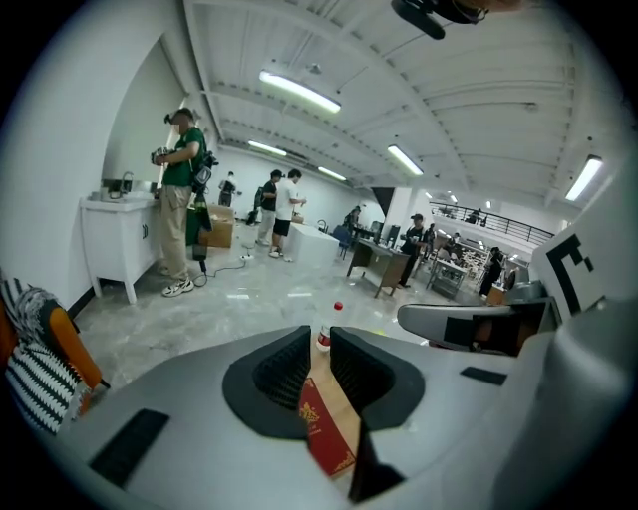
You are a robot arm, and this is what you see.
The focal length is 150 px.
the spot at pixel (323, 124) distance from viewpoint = 253.0 cm
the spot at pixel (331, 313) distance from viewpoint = 158.8 cm
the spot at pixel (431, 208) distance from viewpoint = 438.2 cm
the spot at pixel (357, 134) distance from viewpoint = 273.4 cm
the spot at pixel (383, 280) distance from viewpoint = 216.4 cm
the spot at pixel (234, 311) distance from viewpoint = 117.8 cm
